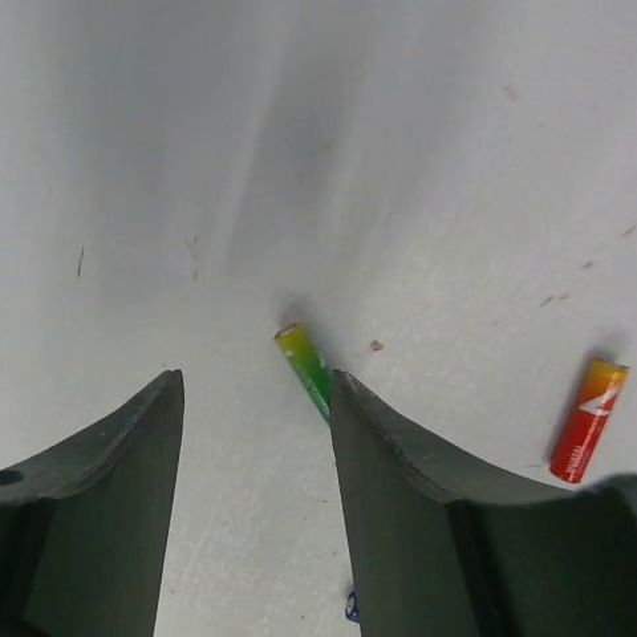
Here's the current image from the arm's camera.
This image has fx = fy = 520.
1. how far is the green battery seen at [293, 339] in front of gripper along the direction its pointing
Answer in a sentence.
The axial distance from the jaws to the green battery seen at [293, 339] is 2.5cm.
2. In the approach direction, what's the distance between the fingertips and the red battery seen at [603, 384]? Answer in a sentence.
The fingertips would come level with the red battery seen at [603, 384] after a forward move of 0.7cm.
3. Say whether the red battery seen at [603, 384] is left of the gripper. Return a boolean.
False
4. Does the green battery seen at [293, 339] lie left or right of the jaws? Answer in a sentence.
With respect to the fingers, the green battery seen at [293, 339] is located on the right.
